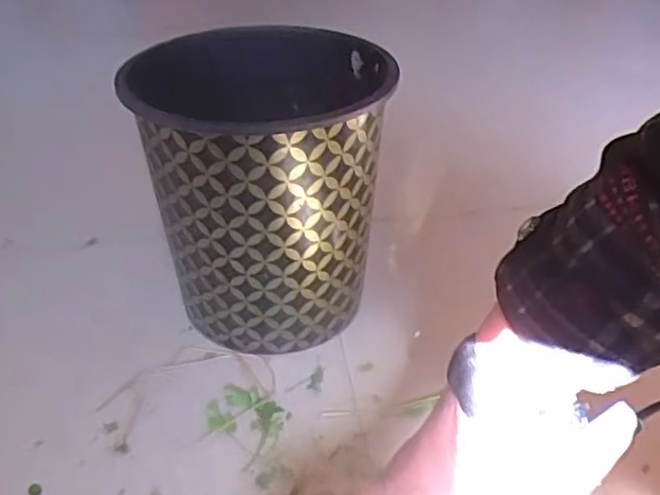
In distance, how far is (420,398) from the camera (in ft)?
1.93

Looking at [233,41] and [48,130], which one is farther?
[48,130]

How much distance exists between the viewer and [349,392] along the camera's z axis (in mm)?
597

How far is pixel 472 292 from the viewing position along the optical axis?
0.68 metres

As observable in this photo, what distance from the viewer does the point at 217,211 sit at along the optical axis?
1.757 ft

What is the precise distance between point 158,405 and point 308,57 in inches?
13.52

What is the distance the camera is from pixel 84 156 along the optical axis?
1635mm

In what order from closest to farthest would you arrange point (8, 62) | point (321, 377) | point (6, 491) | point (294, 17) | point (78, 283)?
point (6, 491) → point (321, 377) → point (78, 283) → point (8, 62) → point (294, 17)

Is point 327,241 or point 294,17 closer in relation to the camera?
point 327,241

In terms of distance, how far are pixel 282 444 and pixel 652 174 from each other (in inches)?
14.87

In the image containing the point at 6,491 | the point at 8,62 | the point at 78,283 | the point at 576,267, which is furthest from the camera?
the point at 8,62

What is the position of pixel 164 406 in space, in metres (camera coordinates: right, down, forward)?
(-0.141, 0.135, 0.586)

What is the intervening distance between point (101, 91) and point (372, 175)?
3.977 feet

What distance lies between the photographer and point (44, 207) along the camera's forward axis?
5.361ft

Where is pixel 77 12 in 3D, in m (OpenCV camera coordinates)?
(-0.573, -0.532, 1.565)

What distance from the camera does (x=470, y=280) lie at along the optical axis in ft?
2.30

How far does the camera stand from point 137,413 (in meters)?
0.58

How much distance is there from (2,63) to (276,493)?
1349mm

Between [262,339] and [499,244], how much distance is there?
28.1 cm

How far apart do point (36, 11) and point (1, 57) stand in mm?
127

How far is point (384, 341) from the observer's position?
648 mm

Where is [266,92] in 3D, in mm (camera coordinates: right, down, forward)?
(-61, -149, 663)

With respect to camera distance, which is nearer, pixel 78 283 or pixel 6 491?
pixel 6 491
